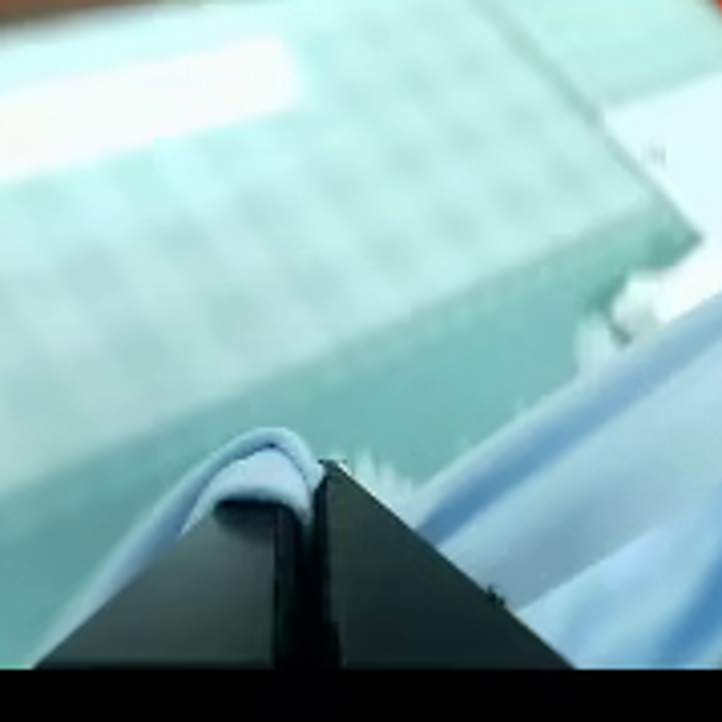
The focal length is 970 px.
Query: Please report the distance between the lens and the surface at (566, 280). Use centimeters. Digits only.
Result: 79.9
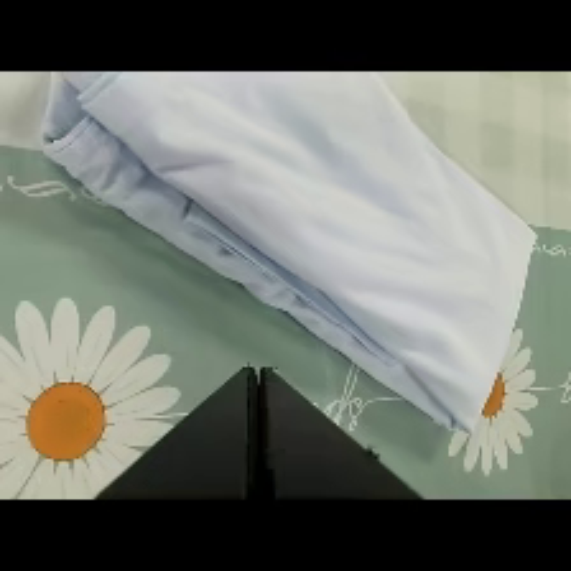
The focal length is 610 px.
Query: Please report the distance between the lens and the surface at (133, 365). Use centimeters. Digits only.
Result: 31.6
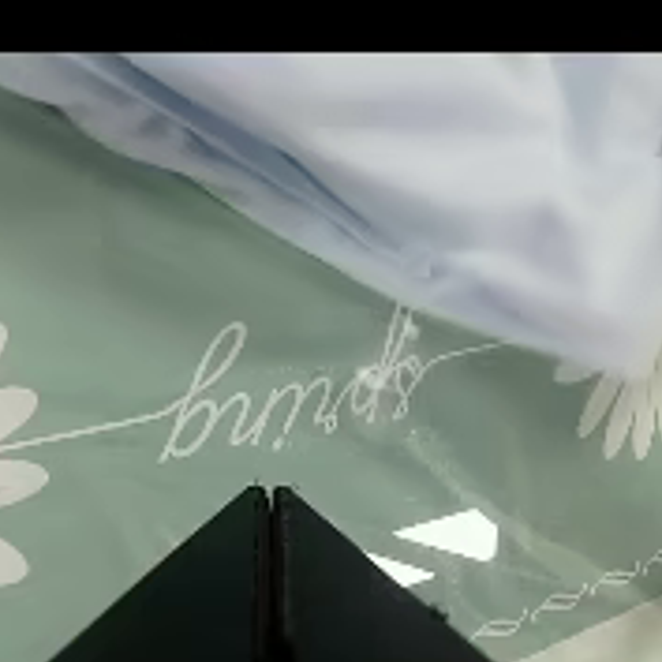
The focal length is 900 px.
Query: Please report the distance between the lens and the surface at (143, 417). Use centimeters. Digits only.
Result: 24.5
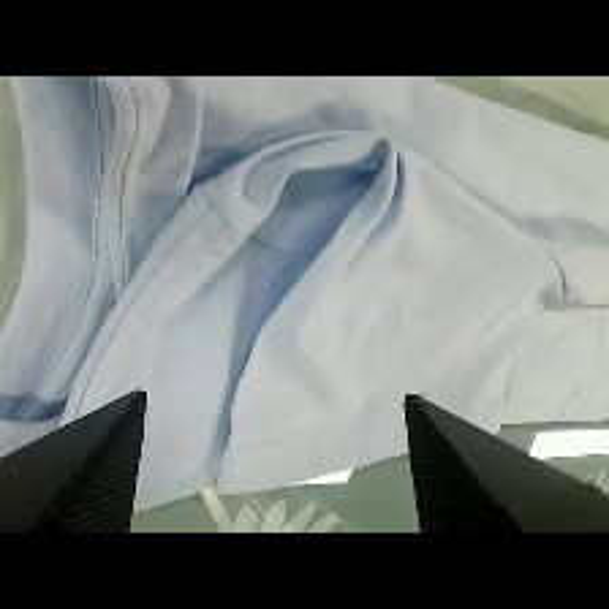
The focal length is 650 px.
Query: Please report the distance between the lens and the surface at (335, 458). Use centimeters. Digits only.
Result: 32.8
